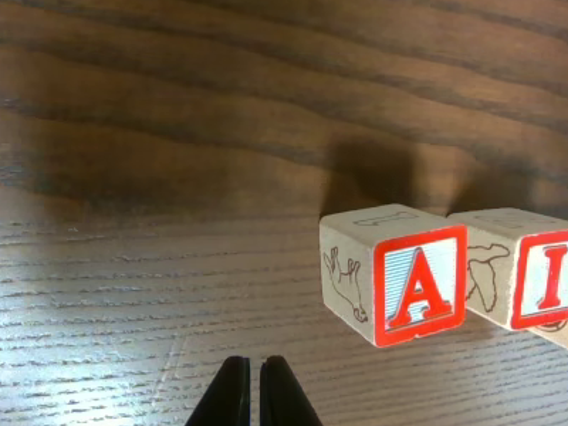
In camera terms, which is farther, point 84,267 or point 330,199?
point 330,199

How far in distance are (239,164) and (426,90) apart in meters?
0.065

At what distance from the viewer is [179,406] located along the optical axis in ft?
0.450

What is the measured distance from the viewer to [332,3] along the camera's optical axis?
130mm

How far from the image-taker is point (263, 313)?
0.142m

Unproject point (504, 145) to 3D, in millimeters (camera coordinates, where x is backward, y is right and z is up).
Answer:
(-165, 76, 23)

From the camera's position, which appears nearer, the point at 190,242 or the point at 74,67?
the point at 74,67

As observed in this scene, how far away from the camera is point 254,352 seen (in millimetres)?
144

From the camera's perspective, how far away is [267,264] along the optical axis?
139mm

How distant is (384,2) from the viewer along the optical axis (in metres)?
0.136

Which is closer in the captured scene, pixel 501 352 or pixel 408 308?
pixel 408 308

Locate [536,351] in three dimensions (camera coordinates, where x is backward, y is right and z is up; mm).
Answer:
(-196, 103, -57)

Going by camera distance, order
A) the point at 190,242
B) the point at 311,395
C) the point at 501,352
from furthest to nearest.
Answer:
the point at 501,352, the point at 311,395, the point at 190,242

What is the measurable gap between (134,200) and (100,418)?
2.53 inches

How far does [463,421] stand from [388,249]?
0.112 m

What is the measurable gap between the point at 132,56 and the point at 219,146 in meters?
0.032

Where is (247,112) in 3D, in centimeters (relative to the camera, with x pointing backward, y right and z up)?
(-12.7, -1.0, 2.8)

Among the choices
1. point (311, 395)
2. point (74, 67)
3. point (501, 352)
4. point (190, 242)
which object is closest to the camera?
point (74, 67)

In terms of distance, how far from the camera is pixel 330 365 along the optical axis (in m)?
0.156

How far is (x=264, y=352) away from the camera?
14.5 cm

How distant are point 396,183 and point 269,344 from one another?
0.214ft

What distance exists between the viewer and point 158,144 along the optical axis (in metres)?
0.119
